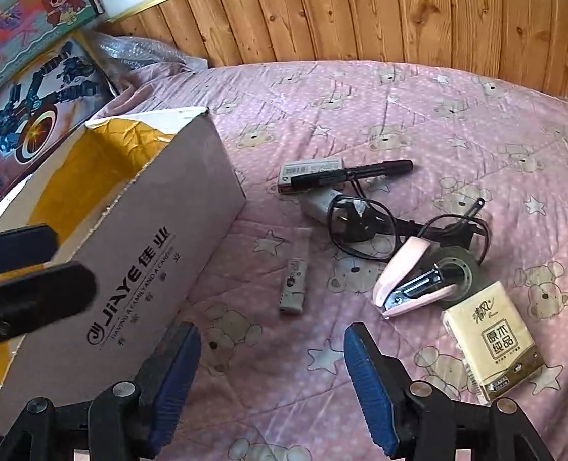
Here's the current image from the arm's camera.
Operator: How much distance separates the camera from pixel (445, 335) in m? Just the number.
Robot: 0.201
Operator: How far is pixel (251, 44) from where the picture was taken in m? Just the number.
Robot: 0.596
Operator: Is pixel (291, 226) more than 0.6 m from where the picture was taken?
Robot: nope
Operator: Next, the distance between pixel (299, 382) and pixel (434, 96). Use m. Just the number.
Robot: 0.427
Operator: From this vantage point, how far off is pixel (434, 96) in m? Just the number.
Robot: 0.400
Operator: What distance separates pixel (30, 231) from the camera in m? Just the number.
Robot: 0.105
Operator: farther from camera: pixel (299, 382) than pixel (413, 99)?
Robot: nope
